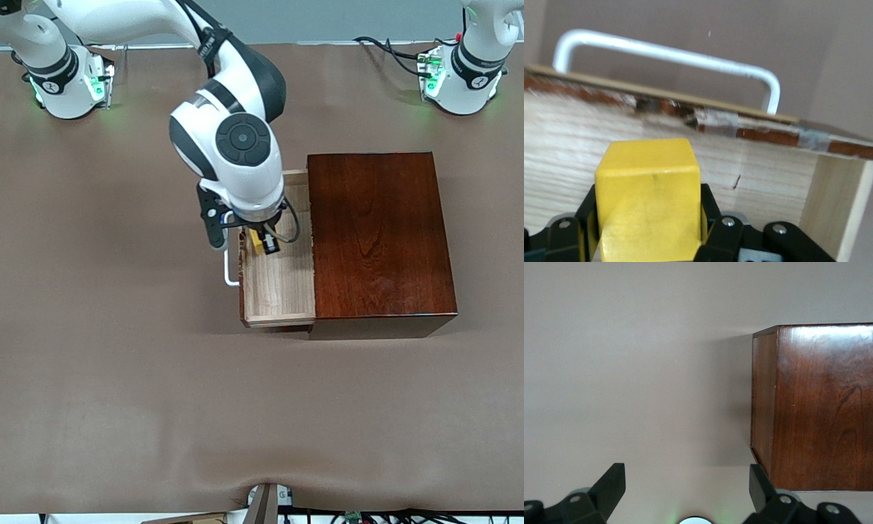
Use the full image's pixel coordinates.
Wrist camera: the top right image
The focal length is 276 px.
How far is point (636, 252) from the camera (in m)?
0.140
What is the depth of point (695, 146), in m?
0.237
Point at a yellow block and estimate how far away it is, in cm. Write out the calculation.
Location: (648, 197)
Opposite edges: (596, 204), (700, 198)
Apparent size = √((700 - 596)² + (204 - 198)²) = 104 px
Actual size ≈ 5.2 cm
Depth = focal length · actual size / apparent size = 276 · 5.2 / 104 = 13.8 cm
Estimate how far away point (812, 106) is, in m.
0.368
